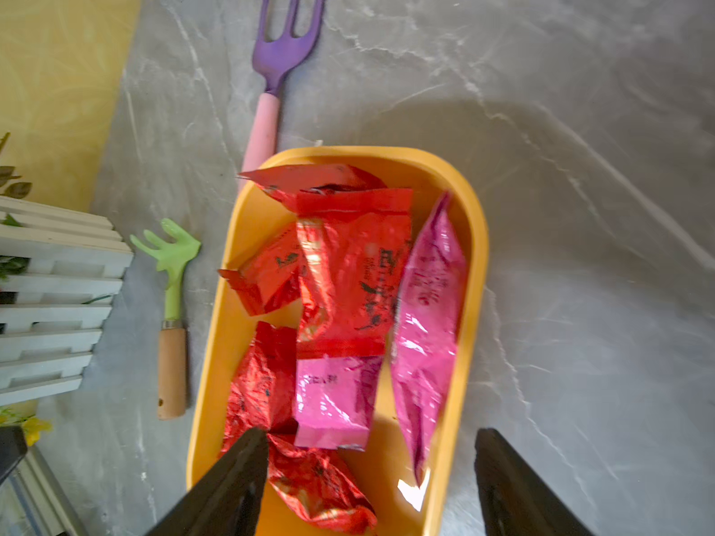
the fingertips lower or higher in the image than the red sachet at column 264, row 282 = lower
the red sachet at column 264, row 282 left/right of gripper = left
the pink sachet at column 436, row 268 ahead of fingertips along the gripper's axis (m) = 0.07
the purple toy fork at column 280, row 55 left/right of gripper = left
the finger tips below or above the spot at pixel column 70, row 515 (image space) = above
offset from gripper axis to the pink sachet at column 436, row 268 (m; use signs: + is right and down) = [0.03, -0.02]
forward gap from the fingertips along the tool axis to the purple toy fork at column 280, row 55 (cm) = 27
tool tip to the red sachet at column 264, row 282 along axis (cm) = 9
